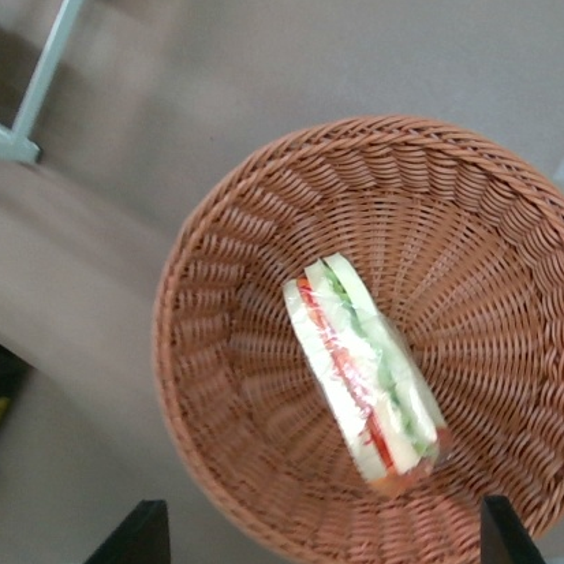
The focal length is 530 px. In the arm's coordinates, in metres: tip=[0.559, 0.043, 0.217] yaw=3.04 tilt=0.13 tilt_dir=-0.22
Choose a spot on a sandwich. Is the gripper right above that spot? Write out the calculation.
Sandwich: pixel (362, 384)
Going straight down, the gripper lands at: (365, 373)
Gap right in the image ≈ -0.001 m
Gap up in the image ≈ -0.006 m
Image right, in the arm's axes = (cos(yaw), sin(yaw)) = (cos(3.04), sin(3.04)) = (-0.995, 0.101)
Image up, in the arm's axes = (-sin(yaw), cos(yaw)) = (-0.101, -0.995)
Move = gap right * image right + gap up * image up = -0.001 * (-0.995, 0.101) + (-0.006) * (-0.101, -0.995) = (0.002, 0.006) m
Goal = tip + move = (0.559, 0.043) + (0.002, 0.006) = (0.561, 0.049) m
Length of the move = sqrt(0.002^2 + 0.006^2) = 0.006 m
Lined up (within 0.02 m)? 0.006 < 0.02, so yes
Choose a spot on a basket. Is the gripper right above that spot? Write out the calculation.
Basket: pixel (235, 291)
Going straight down, the gripper lands at: (365, 373)
Gap right in the image ≈ -0.101 m
Gap up in the image ≈ 0.034 m
Image right, in the arm's axes = (cos(yaw), sin(yaw)) = (cos(3.04), sin(3.04)) = (-0.995, 0.101)
Image up, in the arm's axes = (-sin(yaw), cos(yaw)) = (-0.101, -0.995)
Move = gap right * image right + gap up * image up = -0.101 * (-0.995, 0.101) + 0.034 * (-0.101, -0.995) = (0.097, -0.044) m
Goal = tip + move = (0.559, 0.043) + (0.097, -0.044) = (0.656, -0.001) m
Length of the move = sqrt(0.097^2 + (-0.044)^2) = 0.107 m
Lined up (within 0.02 m)? 0.107 >= 0.02, so no
